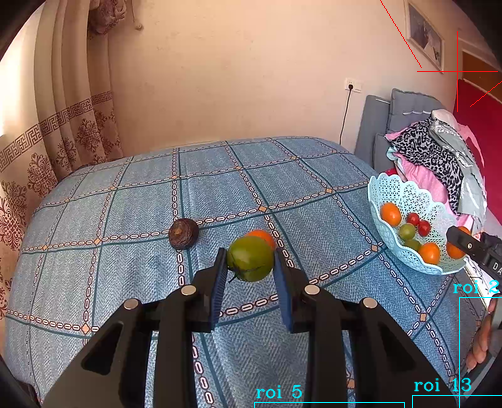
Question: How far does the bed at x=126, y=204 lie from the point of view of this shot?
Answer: 274 mm

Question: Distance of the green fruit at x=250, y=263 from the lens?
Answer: 109 mm

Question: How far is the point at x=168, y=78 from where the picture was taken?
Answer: 786 mm

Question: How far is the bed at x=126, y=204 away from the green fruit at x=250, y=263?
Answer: 264 mm

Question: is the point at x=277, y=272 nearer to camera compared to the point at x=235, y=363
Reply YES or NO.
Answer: YES

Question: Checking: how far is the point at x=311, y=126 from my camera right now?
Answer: 1207 mm

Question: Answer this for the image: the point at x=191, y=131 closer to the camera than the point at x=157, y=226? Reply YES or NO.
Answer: NO

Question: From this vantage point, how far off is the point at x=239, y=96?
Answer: 966 mm

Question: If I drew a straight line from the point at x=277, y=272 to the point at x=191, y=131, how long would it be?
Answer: 1086 mm

